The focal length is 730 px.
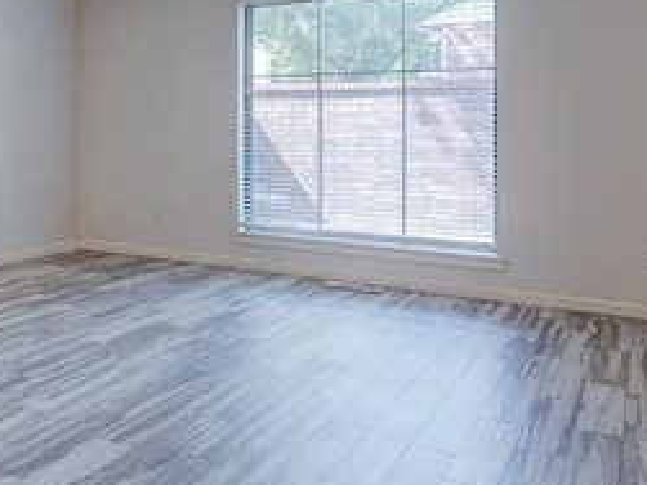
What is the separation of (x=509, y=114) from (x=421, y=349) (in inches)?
77.9

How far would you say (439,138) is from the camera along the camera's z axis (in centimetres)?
571

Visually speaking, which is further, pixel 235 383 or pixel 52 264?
pixel 52 264

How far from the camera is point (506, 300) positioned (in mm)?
5620

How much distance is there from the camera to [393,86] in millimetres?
5762

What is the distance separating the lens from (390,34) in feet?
18.8

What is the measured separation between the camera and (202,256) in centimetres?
651

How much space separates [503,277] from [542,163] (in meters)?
0.83

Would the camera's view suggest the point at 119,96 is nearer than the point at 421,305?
No

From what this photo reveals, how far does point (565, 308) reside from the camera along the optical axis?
218 inches

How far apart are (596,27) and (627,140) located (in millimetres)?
755

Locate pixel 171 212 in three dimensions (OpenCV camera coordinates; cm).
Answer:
(-138, -26, 656)

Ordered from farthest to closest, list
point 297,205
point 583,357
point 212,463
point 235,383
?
point 297,205 → point 583,357 → point 235,383 → point 212,463

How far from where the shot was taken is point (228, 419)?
3187mm

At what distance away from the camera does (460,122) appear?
5.63 meters

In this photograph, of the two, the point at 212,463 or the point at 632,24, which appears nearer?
the point at 212,463

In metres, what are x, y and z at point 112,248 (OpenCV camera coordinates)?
(-2.01, 0.08, 6.80)

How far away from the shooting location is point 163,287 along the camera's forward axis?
5474 mm

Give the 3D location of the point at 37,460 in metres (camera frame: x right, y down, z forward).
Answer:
(-1.04, 0.80, 2.63)

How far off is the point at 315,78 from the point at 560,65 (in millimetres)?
1735

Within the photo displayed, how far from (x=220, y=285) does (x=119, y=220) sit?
1.64 metres

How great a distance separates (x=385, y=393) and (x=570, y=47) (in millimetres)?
2898

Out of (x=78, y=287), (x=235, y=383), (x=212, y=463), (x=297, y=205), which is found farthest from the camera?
(x=297, y=205)
